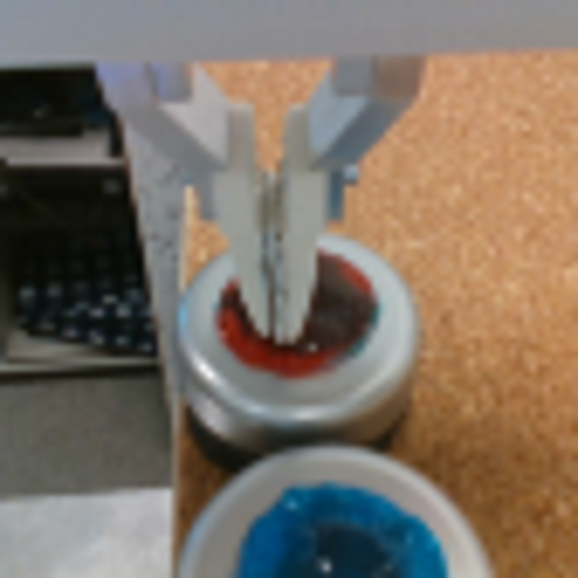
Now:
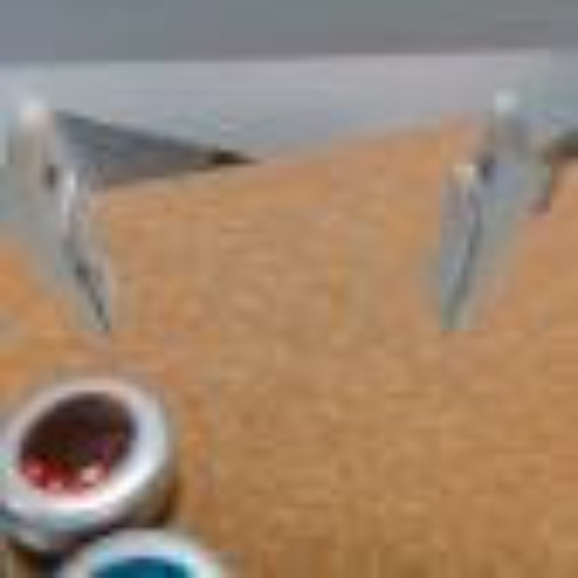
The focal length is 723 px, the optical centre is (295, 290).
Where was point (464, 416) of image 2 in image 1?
out of view
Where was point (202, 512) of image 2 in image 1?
[436, 453]
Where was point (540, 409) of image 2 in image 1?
out of view
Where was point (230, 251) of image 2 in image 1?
[519, 134]
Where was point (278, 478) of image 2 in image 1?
[551, 438]
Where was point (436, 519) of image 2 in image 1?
out of view
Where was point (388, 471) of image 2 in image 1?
out of view
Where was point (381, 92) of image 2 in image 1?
out of view
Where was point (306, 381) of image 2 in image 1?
out of view
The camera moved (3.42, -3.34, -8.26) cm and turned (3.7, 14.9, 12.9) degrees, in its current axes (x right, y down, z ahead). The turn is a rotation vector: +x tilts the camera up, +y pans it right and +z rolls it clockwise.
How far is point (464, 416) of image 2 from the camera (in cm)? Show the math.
Match in image 1: out of view, so can't triangulate
Depth by eye ≈ 32.7 cm
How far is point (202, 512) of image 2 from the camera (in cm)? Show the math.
Match in image 1: (436, 453)
Lens distortion: small
Corrected for the turn = (436, 453) rotated by (-3.7, -14.9, -12.9) degrees = (286, 484)
Disparity in x = 286 - 202 = 84 px
Pixels from centre = 286 - 295 = -9 px
Depth = (focal length · move right - pixels from centre · move ahead) / disparity = (723 · 3.42 - (-9) · (-8.26)) / 84 = (2472.66 - 74.34) / 84 = 2398.32 / 84 = 28.6 cm
